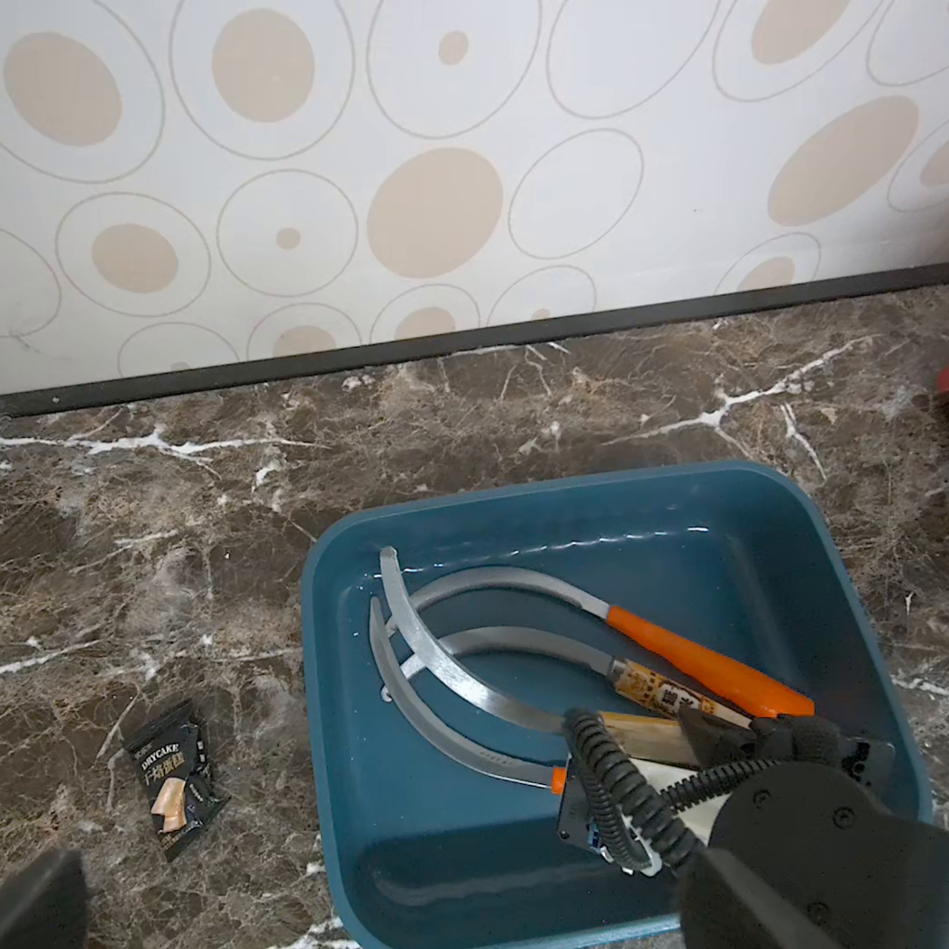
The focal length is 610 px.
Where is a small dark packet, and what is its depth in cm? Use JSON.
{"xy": [185, 801], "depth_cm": 38.2}
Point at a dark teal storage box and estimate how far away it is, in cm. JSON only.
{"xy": [455, 876], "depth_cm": 38.3}
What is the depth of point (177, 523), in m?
0.470
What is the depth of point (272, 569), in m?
0.460
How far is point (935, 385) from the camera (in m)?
0.531
